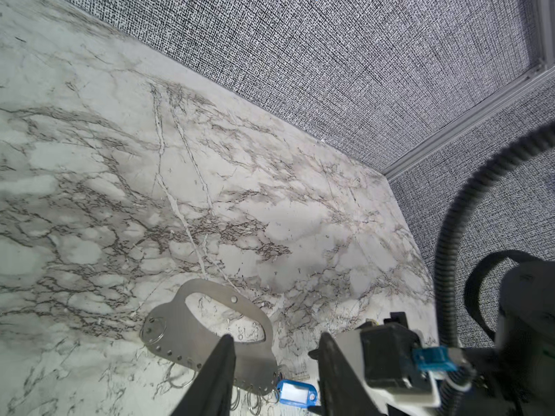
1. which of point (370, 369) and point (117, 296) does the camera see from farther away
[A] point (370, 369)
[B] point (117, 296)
B
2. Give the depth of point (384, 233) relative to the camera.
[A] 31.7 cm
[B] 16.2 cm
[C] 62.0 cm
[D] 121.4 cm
C
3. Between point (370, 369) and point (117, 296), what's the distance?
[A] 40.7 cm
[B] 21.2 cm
B
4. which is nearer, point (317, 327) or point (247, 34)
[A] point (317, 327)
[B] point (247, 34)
A
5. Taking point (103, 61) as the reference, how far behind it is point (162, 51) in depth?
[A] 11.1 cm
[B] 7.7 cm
A
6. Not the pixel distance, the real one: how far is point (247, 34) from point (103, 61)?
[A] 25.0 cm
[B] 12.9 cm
A
